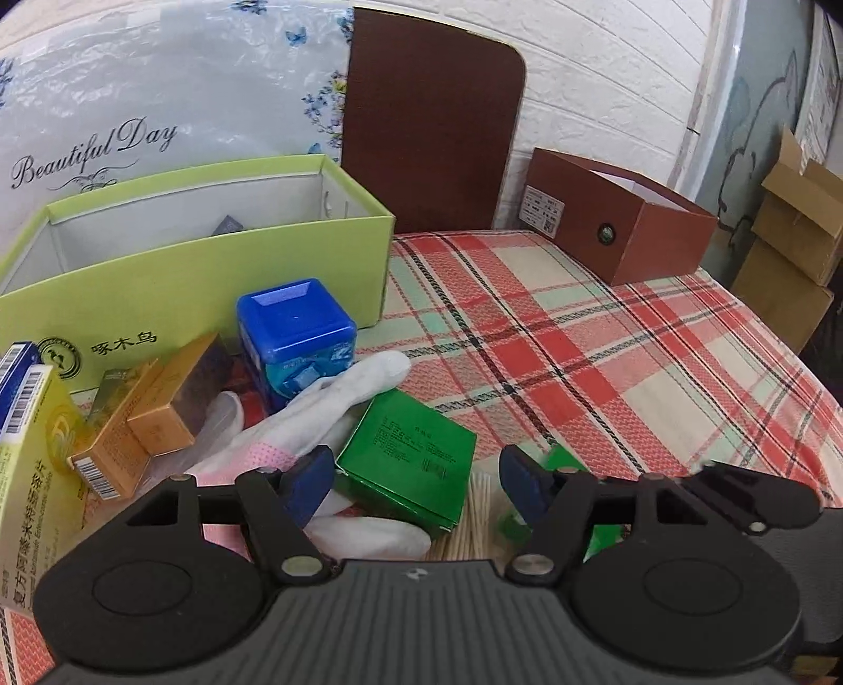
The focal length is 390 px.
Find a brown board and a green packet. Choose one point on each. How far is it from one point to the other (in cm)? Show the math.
Brown board: at (434, 94), depth ~ 32.8 cm
Green packet: at (405, 462), depth ~ 17.2 cm
Offset across the image ~ 31.1 cm
Depth offset = 32.8 - 17.2 = 15.6 cm
Straight-line distance = sqrt(offset across the image**2 + depth offset**2) = sqrt(31.1**2 + 15.6**2) = 34.8 cm
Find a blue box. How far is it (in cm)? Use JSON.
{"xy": [296, 334], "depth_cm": 18.9}
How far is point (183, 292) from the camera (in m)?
0.189
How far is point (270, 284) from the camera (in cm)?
21.5
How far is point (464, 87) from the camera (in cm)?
33.4
